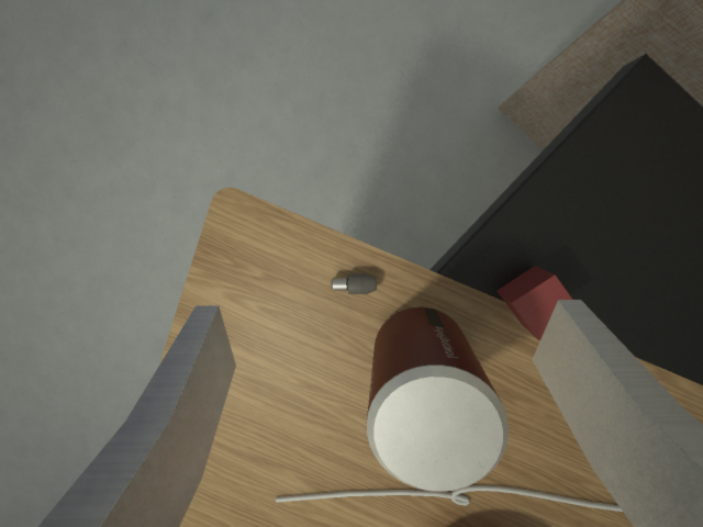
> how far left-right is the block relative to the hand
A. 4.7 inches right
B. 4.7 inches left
A
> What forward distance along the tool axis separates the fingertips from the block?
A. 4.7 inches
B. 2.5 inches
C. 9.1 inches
A
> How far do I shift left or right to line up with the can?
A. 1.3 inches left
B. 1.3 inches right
B
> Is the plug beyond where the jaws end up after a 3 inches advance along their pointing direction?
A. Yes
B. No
A
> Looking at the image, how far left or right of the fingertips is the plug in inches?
0.1 inches left.
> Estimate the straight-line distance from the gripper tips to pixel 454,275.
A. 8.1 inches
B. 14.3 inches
A
